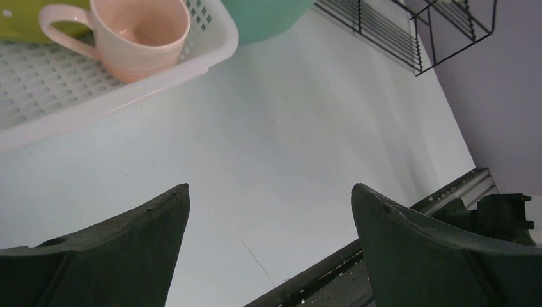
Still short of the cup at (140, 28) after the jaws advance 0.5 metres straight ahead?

No.

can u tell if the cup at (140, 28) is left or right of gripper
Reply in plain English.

Measured against the claw, the cup at (140, 28) lies left.

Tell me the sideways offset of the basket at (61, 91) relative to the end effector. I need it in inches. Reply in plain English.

The sideways correction needed to align the end effector with the basket at (61, 91) is 8.7 inches left.

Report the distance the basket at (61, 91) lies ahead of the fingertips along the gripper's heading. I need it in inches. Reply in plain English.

The remaining forward travel before the fingers are even with the basket at (61, 91) is 6.1 inches.

